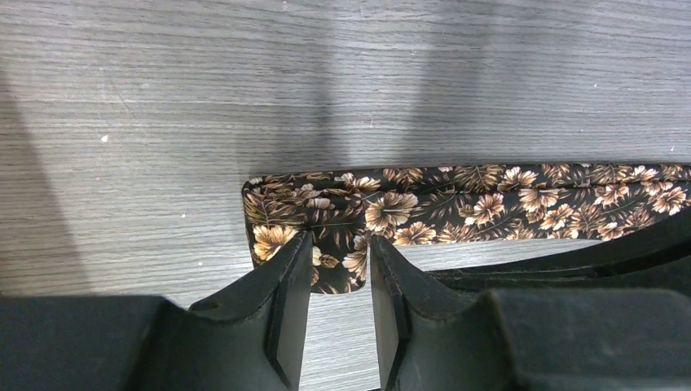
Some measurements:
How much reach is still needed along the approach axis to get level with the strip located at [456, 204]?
Projected onto the approach axis, the distance from the fingertips to the strip located at [456, 204] comes to 3.9 centimeters.

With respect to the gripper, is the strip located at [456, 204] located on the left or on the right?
To reach the strip located at [456, 204], the hand has to go right.

